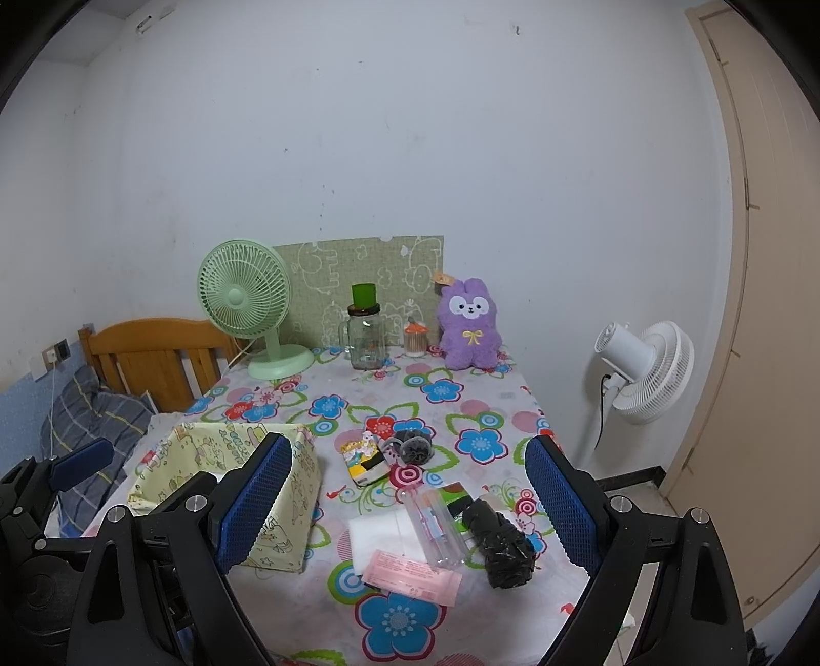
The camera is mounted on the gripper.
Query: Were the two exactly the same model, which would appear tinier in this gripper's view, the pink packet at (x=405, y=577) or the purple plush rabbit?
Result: The purple plush rabbit.
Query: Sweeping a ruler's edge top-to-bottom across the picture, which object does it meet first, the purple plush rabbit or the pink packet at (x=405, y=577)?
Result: The purple plush rabbit.
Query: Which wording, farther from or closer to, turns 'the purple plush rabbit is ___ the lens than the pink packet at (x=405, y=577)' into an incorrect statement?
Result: Closer to.
